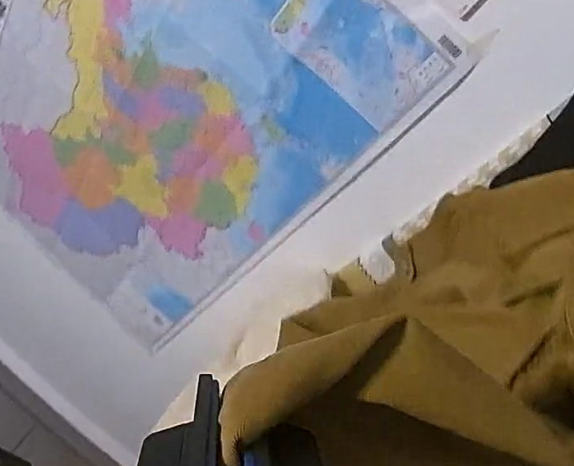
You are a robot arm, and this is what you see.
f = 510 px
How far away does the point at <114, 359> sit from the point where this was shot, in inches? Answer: About 48.5 in.
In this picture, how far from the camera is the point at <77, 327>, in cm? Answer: Depth: 122.0 cm.
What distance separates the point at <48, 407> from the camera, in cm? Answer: The depth is 153.5 cm.
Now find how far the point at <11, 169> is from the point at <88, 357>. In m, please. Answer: It comes to 0.597 m.
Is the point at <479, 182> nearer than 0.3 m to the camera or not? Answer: no
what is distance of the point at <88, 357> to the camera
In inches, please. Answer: It's about 50.9 in away.
